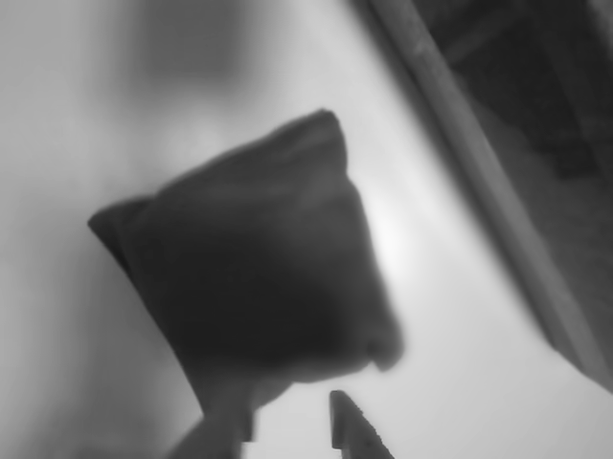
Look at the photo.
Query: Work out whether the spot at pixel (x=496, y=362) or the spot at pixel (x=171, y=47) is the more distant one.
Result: The spot at pixel (x=496, y=362).
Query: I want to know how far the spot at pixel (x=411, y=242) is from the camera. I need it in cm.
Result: Its depth is about 13.2 cm.
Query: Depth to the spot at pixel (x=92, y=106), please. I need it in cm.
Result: Looks like 11.6 cm.
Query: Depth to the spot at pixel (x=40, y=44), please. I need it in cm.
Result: Roughly 11.0 cm from the viewpoint.
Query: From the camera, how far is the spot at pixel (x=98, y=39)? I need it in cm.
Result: I'd estimate 11.0 cm.
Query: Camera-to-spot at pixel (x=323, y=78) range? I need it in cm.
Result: It's roughly 11.6 cm from the lens.
